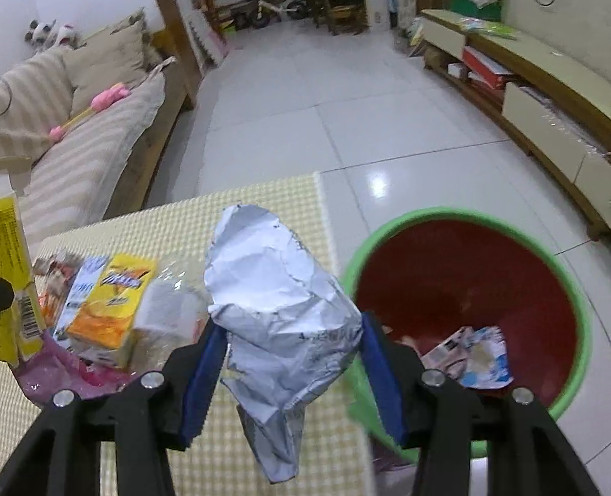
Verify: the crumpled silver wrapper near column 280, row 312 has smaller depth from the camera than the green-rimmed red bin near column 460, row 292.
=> Yes
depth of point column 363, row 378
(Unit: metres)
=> 0.222 m
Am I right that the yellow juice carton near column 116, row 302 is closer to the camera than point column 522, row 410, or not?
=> No
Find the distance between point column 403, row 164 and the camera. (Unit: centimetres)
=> 111.7 cm
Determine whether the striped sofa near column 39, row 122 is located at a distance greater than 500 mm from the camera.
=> Yes
